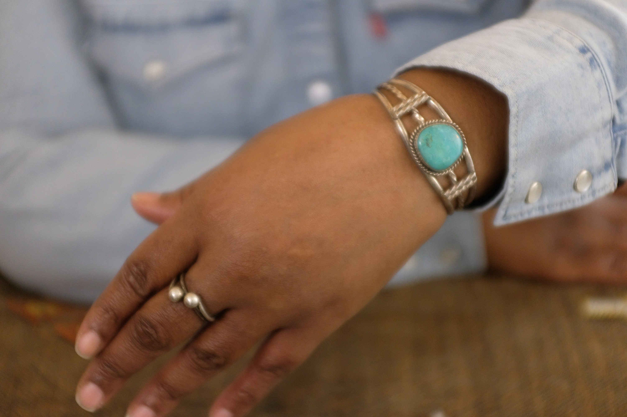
Relative to the camera, the double band ring located at (188, 298) sits at a depth of 237 mm.
Checking the silver cuff bracelet against the surface at (541, 329), the one with less depth is the silver cuff bracelet.
The z-distance from the camera to the turquoise stone is 237 mm.
The distance from the double band ring located at (188, 298) to the turquoise stone located at (439, 145) is 116 mm.
Seen from the camera, the surface at (621, 165) lies at a depth of 273 mm.
The scene depth at the surface at (549, 74) is 246 mm.
The distance from the camera to the surface at (538, 71) comes out to 245 mm.
